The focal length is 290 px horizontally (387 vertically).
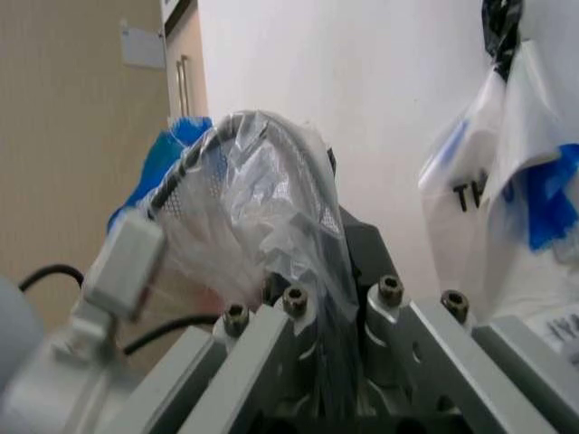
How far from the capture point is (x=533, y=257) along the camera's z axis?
34.8 cm

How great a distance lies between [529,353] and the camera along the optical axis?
0.066 m

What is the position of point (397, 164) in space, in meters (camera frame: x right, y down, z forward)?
(0.191, -0.073, 0.511)

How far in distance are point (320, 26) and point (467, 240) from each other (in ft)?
1.364

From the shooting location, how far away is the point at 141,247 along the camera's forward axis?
0.525 feet

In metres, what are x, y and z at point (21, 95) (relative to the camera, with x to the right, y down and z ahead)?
(-1.426, -0.502, 1.562)

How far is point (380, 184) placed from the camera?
53.9 centimetres

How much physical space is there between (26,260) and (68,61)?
87.5 centimetres

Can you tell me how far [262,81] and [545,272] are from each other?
24.62 inches

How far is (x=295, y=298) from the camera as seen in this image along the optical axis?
9.2cm

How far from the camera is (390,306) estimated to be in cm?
9.2

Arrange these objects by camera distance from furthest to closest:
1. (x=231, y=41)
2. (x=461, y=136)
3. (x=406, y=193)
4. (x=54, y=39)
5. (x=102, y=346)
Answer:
(x=54, y=39) > (x=231, y=41) > (x=406, y=193) > (x=461, y=136) > (x=102, y=346)

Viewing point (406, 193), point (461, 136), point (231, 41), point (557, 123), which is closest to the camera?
point (557, 123)

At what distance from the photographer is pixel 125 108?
6.247 ft

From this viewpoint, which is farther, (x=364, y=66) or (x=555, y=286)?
(x=364, y=66)

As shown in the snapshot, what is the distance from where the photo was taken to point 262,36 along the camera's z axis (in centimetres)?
73.1

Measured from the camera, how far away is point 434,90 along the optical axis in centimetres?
45.8

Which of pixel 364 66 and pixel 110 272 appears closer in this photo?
pixel 110 272

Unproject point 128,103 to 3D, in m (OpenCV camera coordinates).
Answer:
(-1.045, -0.573, 1.916)

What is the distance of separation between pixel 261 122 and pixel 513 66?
38.1cm

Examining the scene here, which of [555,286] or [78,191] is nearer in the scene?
[555,286]

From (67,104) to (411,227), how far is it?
197.2 centimetres

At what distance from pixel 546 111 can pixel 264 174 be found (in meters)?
0.357
